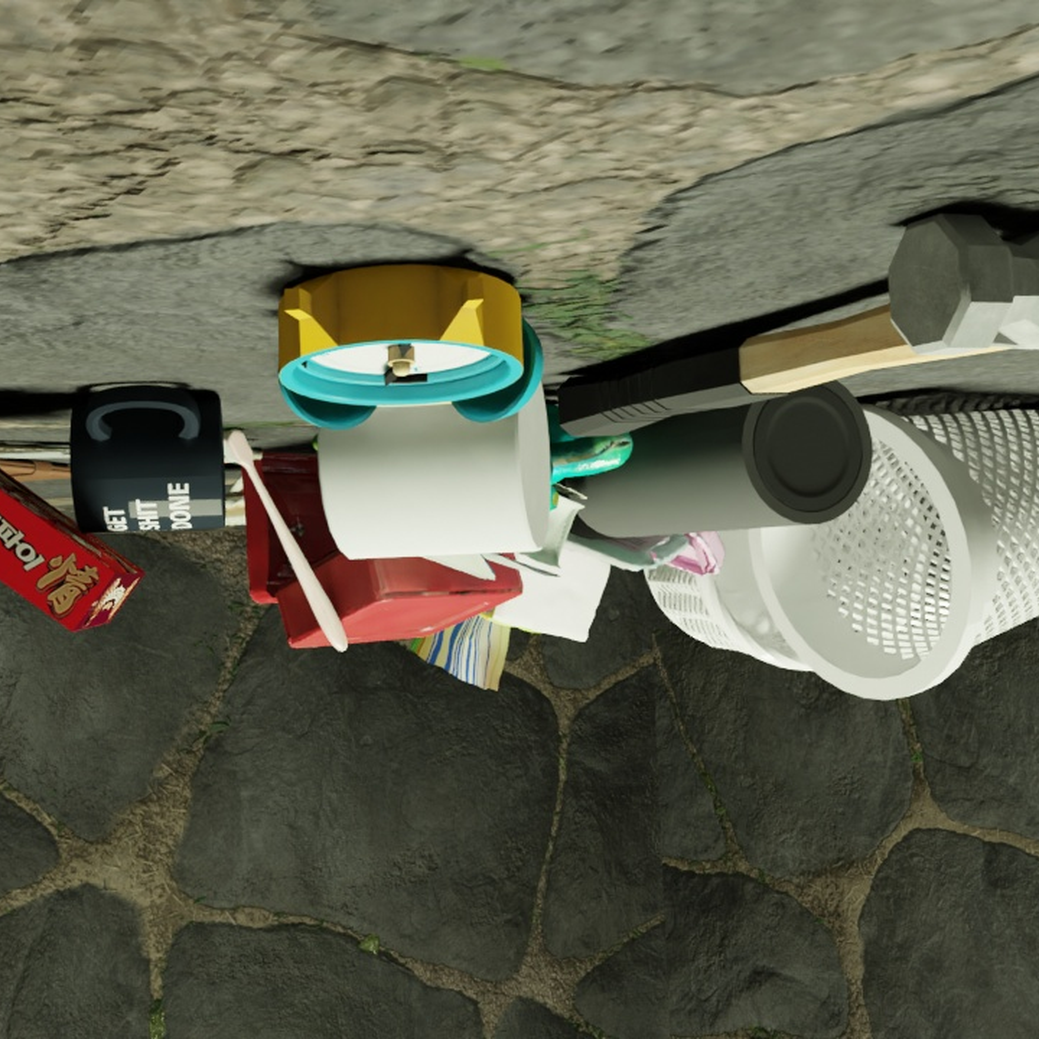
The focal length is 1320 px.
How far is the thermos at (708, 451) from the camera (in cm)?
81.2
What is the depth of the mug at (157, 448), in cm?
70.1
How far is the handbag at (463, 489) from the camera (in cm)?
84.3
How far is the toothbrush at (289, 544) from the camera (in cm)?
91.2
